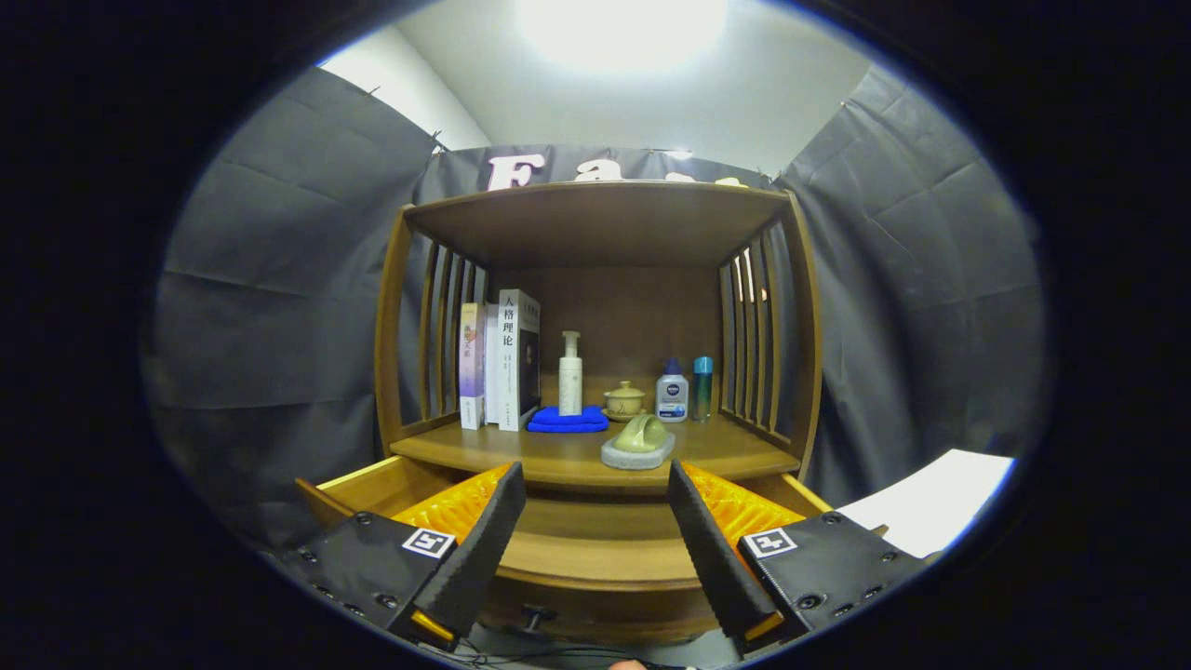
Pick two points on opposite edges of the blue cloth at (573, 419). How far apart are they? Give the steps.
True size ≈ 12.6 cm
Opposite edges: (531, 419), (607, 419)
Size in pixels = 607 − 531 = 76 px
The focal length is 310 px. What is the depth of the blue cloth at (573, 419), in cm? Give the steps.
Depth = focal length × true size / size in pixels = 310 × 12.6 / 76 = 51.4 cm
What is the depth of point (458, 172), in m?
1.114
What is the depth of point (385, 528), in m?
0.060
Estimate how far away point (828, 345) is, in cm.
91.5
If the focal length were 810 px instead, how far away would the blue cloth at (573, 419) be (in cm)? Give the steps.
Depth = focal length × true size / size in pixels = 810 × 12.6 / 76 = 134.3 cm
